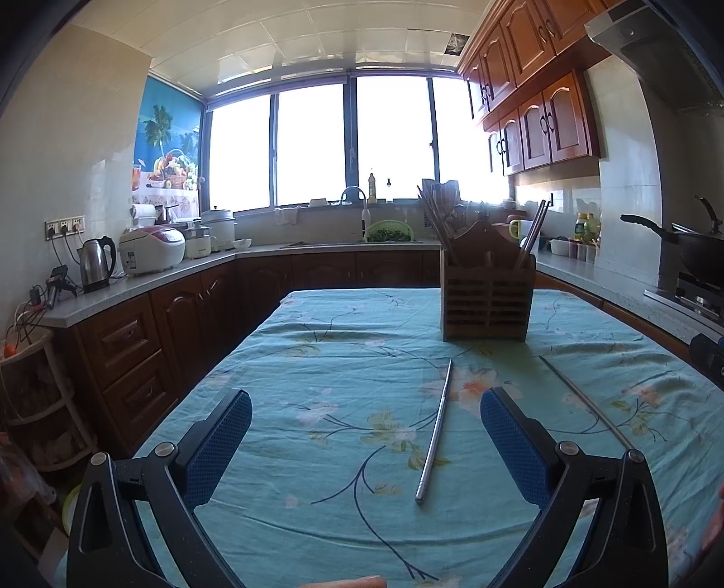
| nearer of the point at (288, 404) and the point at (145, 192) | The point at (288, 404). |
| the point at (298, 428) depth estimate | 25 cm. |
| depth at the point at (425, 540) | 13 cm. |
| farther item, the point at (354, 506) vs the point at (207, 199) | The point at (207, 199). |
